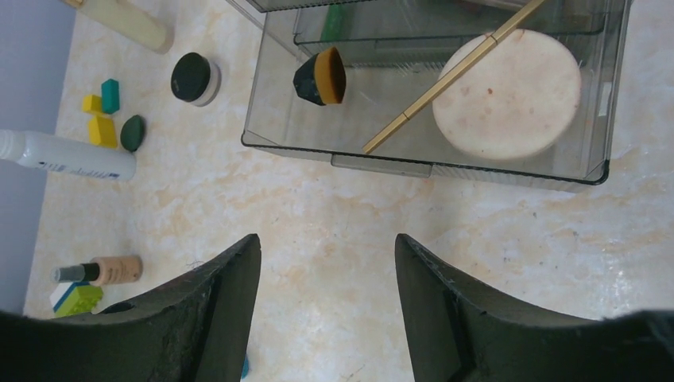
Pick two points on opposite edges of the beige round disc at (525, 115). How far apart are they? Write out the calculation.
True size ≈ 7.2 cm
Opposite edges: (479, 61), (551, 145)
Size in the image = √((551 − 479)² + (145 − 61)²) = 111 px
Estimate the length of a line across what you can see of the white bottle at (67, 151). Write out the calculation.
True size ≈ 4.2 cm
Opposite edges: (64, 172), (69, 139)
Size in the image = √((69 − 64)² + (172 − 139)²) = 33 px
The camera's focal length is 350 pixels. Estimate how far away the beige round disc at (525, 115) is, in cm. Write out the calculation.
Distance from the camera = focal length × true size ÷ size in the image = 350 × 7.2 ÷ 111 = 22.7 cm
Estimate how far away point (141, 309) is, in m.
0.07
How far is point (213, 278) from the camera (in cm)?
9.3
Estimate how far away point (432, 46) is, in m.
0.32
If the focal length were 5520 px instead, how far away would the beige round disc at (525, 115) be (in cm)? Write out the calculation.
Distance from the camera = focal length × true size ÷ size in the image = 5520 × 7.2 ÷ 111 = 358.1 cm
